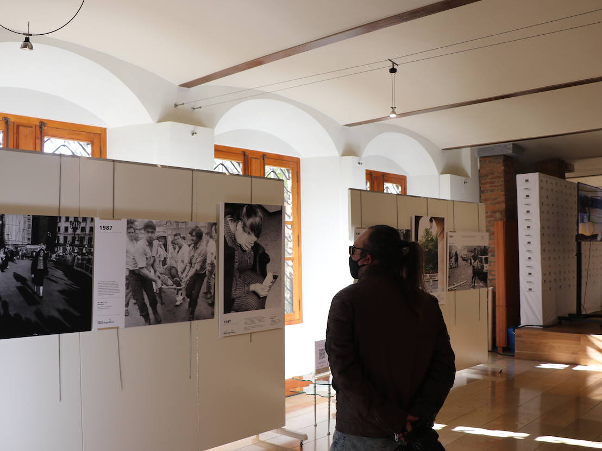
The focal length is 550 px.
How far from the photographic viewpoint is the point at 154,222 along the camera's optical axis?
13.9 ft

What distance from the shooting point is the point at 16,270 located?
140 inches

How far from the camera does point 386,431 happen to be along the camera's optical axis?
221 cm

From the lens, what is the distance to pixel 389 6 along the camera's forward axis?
465cm

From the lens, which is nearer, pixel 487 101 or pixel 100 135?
pixel 100 135

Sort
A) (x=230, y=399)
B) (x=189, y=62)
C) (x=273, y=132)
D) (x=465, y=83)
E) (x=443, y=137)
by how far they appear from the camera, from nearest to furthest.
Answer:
(x=230, y=399) < (x=189, y=62) < (x=465, y=83) < (x=273, y=132) < (x=443, y=137)

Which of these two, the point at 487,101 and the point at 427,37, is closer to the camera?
the point at 427,37

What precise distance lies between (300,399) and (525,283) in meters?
5.06

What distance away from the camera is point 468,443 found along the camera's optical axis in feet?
17.3

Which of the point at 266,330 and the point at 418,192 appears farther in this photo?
the point at 418,192

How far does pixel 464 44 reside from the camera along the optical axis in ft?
18.7

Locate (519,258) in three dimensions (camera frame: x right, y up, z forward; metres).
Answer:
(4.32, -0.65, 10.91)

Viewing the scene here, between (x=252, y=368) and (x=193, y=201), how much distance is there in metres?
1.60

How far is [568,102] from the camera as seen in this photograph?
7948 mm

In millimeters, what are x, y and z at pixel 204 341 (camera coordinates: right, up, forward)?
(-806, -967, 4564)

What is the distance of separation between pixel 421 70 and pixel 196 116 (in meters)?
2.73

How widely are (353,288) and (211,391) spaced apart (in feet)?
9.13

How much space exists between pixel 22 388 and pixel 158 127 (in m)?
3.41

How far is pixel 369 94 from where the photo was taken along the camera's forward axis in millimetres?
7310

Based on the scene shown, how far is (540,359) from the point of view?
9357 millimetres

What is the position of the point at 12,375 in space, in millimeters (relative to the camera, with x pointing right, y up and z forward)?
(-1885, -979, 3548)

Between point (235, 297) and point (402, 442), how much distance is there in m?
2.75

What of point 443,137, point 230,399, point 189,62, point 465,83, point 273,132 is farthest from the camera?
point 443,137
